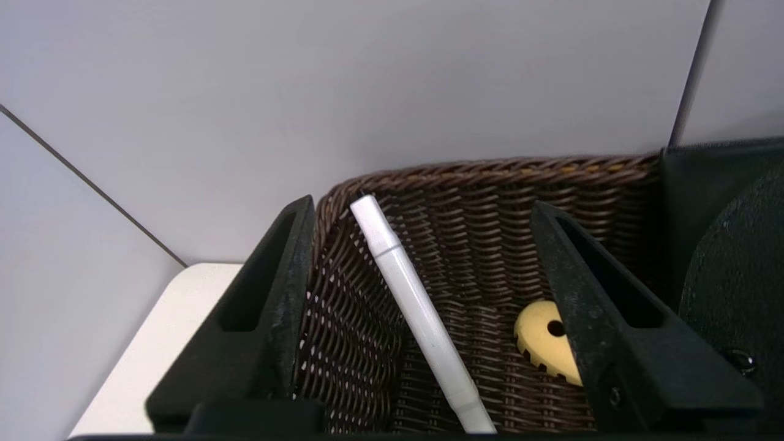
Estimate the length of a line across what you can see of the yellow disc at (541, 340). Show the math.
Real size ≈ 4.1 cm
Endpoints: (529, 304), (554, 377)
Size in the image = sqrt((554 - 529)^2 + (377 - 304)^2) = 77 px
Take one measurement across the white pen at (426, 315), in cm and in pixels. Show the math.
Real size ≈ 1.7 cm
Endpoints: (408, 325), (437, 311)
Size in the image = sqrt((437 - 408)^2 + (325 - 311)^2) = 32 px
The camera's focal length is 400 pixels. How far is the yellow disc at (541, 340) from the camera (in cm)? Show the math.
Distance from the camera = focal length * real size / size in the image = 400 * 4.1 / 77 = 21.3 cm
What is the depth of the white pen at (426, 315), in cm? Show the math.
Distance from the camera = focal length * real size / size in the image = 400 * 1.7 / 32 = 21.2 cm
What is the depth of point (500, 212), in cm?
21.6
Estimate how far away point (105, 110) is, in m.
0.25
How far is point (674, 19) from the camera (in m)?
0.14
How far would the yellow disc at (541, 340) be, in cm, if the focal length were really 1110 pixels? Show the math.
Distance from the camera = focal length * real size / size in the image = 1110 * 4.1 / 77 = 59.1 cm
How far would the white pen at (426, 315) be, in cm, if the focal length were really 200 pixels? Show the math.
Distance from the camera = focal length * real size / size in the image = 200 * 1.7 / 32 = 10.6 cm
